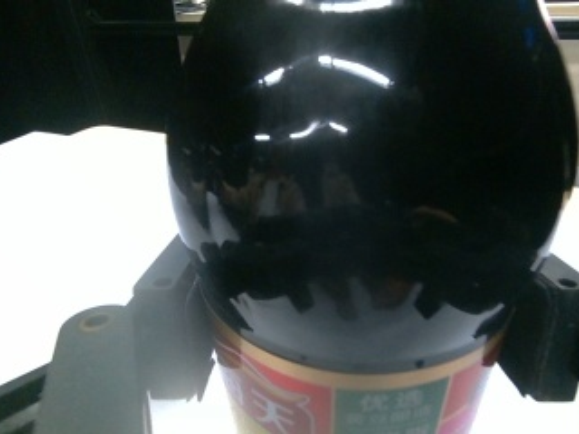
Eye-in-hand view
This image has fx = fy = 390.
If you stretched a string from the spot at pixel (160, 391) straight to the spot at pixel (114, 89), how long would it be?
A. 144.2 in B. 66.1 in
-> B
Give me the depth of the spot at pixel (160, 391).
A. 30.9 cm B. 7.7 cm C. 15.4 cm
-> B
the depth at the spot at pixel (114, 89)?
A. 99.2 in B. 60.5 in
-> B
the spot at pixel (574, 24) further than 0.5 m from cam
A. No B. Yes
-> B
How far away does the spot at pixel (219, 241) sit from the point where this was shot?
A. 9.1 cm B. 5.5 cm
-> B
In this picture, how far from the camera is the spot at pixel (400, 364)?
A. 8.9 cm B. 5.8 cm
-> B
